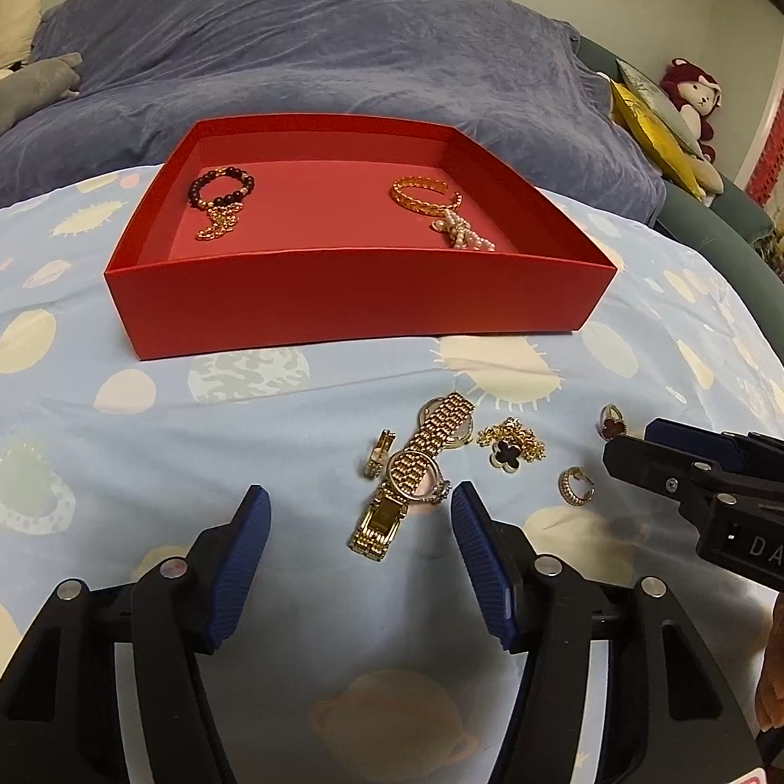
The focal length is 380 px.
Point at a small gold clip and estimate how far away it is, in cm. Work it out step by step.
Position in the image: (379, 452)
Edges: (368, 478), (391, 431)
Apparent span = sqrt((391 - 368)^2 + (478 - 431)^2) = 52 px
Physical span: about 1.9 cm
Depth = focal length * physical span / apparent span = 380 * 1.9 / 52 = 13.9 cm
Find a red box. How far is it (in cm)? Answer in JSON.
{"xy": [349, 292], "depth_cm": 14.7}
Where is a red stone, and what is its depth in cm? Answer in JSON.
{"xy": [611, 420], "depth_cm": 16.2}
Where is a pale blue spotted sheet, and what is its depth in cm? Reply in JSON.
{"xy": [53, 428], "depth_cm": 12.1}
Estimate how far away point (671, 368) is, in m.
0.207
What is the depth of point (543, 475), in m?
0.145
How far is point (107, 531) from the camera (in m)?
0.105
